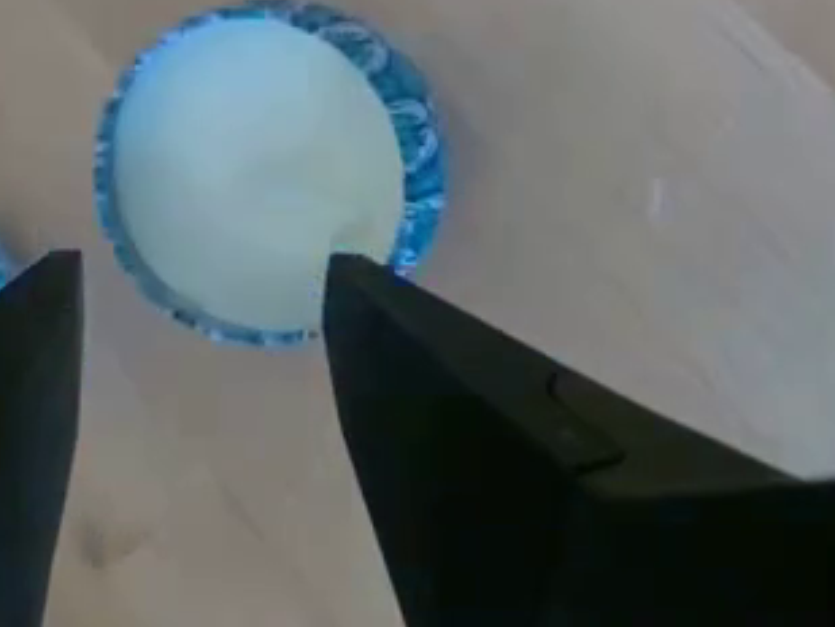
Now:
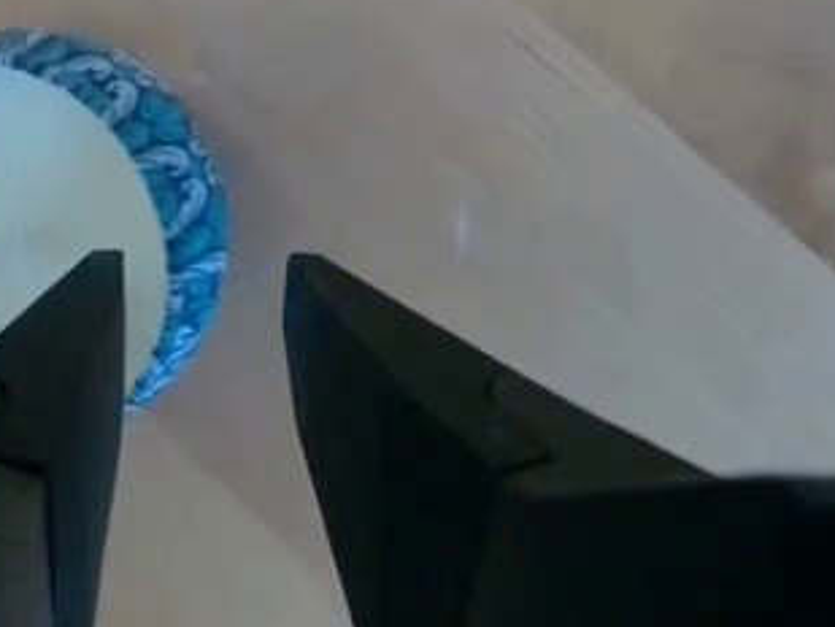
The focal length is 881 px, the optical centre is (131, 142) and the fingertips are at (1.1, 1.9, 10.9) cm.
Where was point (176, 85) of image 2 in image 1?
[407, 52]
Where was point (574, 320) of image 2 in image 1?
[754, 283]
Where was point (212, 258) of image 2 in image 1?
[435, 196]
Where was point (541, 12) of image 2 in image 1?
[756, 11]
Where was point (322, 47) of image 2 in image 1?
[543, 26]
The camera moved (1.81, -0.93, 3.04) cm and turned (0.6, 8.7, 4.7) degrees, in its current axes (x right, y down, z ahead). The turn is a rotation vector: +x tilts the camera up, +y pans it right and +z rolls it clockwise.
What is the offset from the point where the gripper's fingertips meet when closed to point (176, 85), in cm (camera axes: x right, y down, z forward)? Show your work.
Same point in image 1: (407, 52)
Lens distortion: small
Without the rotation = (407, 52) rotated by (-0.6, -8.7, -4.7) degrees = (258, 48)
Shift in x = 258 − 176 = 82 px
Pixels from centre = 258 − 131 = 127 px
Depth = (focal length × move right − pixels from centre × move ahead) / shift = (881 × 1.81 − 127 × 3.04) / 82 = (1594.61 − 386.08) / 82 = 1208.53 / 82 = 14.7 cm
Right of the camera = (x − centre x) × depth / focal length = (176 − 131) × 14.7 / 881 = 0.8 cm
Down from the camera = (y − centre y) × depth / focal length = (85 − 142) × 14.7 / 881 = -1.0 cm
From the fingertips = (right, down, depth) − fingertips = (0.8, -1.0, 14.7) − (1.1, 1.9, 10.9) = (-0.3, -2.9, 3.8) cm
Would the fingertips close on that exact spot? no
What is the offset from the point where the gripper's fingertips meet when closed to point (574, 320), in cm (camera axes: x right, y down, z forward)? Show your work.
Same point in image 1: (754, 283)
Lens distortion: small
Without the rotation = (754, 283) rotated by (-0.6, -8.7, -4.7) degrees = (581, 238)
Shift in y = 238 − 320 = -82 px
Pixels from centre = 238 − 142 = 96 px
Depth = (focal length × move down − pixels from centre × move ahead) / shift = (881 × (-0.93) − 96 × 3.04) / (-82) = (-819.33 − 291.84) / (-82) = -1111.17 / (-82) = 13.6 cm
Right of the camera = (x − centre x) × depth / focal length = (574 − 131) × 13.6 / 881 = 6.8 cm
Down from the camera = (y − centre y) × depth / focal length = (320 − 142) × 13.6 / 881 = 2.7 cm
From the fingertips = (right, down, depth) − fingertips = (6.8, 2.7, 13.6) − (1.1, 1.9, 10.9) = (5.7, 0.8, 2.7) cm
Would the fingertips close on that exact spot? no
